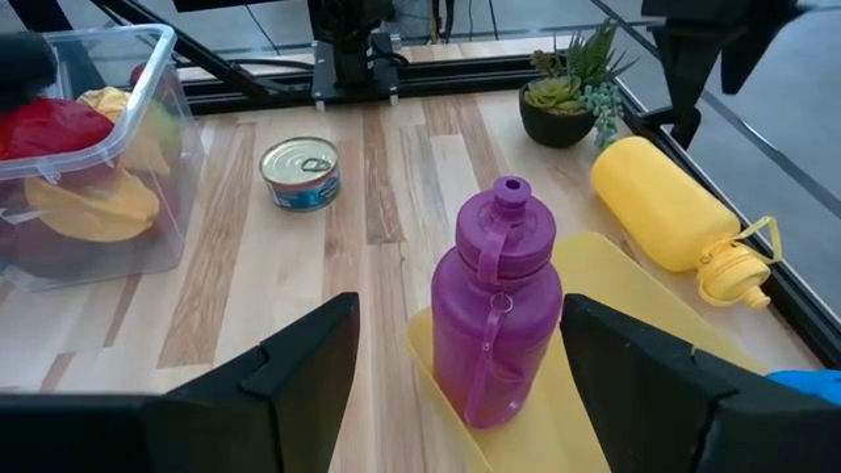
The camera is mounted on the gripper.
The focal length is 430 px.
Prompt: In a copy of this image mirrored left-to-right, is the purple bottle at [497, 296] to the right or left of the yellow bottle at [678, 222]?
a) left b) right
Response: b)

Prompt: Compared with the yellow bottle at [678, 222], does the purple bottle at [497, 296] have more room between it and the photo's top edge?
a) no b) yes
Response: b)

